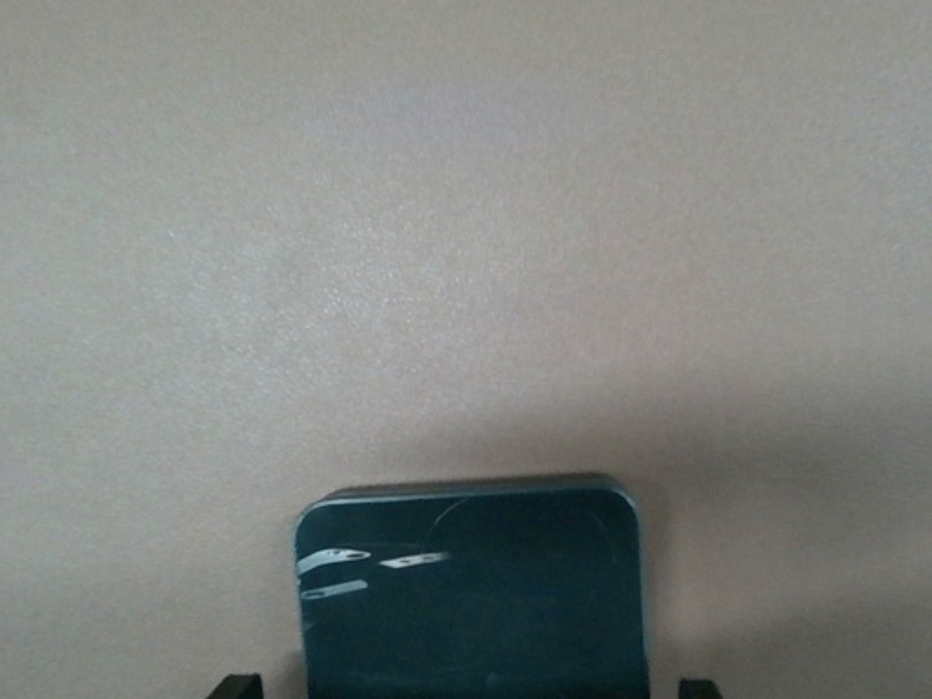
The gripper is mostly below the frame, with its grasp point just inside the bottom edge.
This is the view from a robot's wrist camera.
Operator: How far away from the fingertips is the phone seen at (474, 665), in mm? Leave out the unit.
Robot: 19
